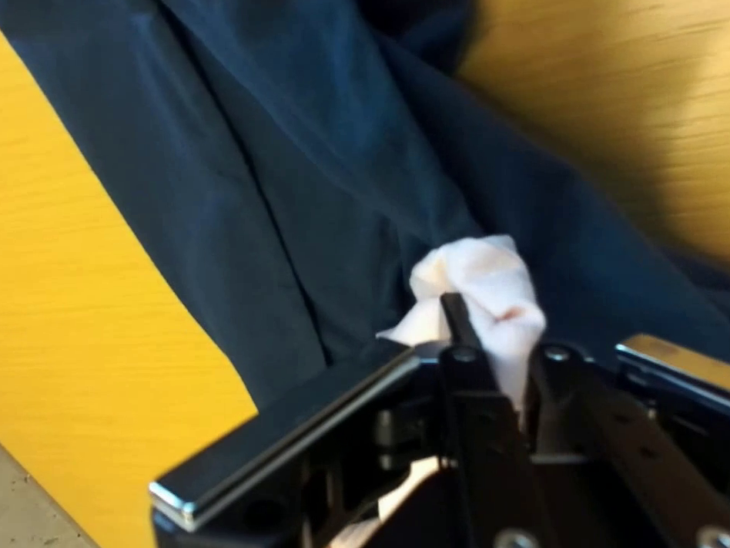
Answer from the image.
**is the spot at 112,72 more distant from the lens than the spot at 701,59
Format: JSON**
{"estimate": true}

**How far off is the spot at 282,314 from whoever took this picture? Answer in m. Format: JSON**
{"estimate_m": 0.249}

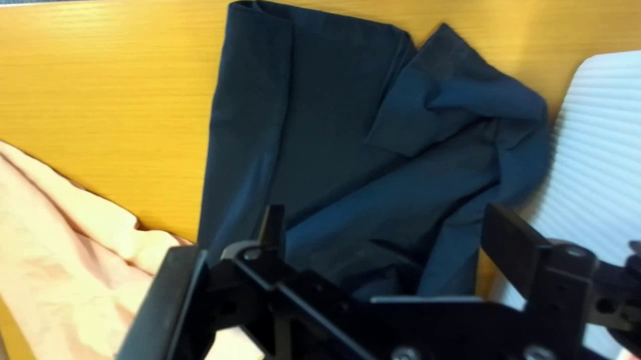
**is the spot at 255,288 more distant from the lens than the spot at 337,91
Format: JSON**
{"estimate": false}

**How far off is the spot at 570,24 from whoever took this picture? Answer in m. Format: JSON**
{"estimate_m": 0.282}

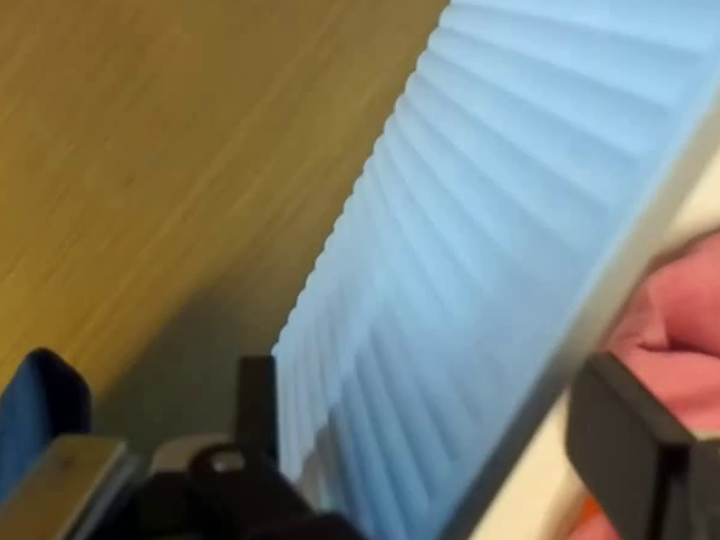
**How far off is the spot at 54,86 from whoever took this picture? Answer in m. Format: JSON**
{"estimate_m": 0.245}

